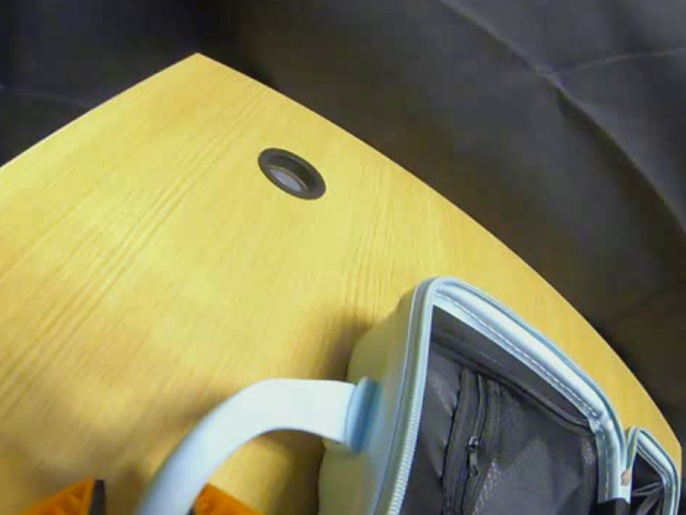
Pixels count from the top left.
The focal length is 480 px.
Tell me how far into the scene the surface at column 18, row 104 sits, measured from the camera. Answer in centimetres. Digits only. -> 39.7
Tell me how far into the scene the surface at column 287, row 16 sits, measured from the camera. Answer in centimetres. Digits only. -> 37.0
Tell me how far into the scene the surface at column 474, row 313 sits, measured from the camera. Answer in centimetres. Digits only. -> 22.2
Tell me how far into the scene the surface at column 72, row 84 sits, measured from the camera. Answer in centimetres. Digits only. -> 40.4
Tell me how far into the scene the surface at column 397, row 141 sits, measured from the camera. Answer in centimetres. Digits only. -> 43.5
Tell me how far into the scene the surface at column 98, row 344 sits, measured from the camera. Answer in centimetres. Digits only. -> 15.6
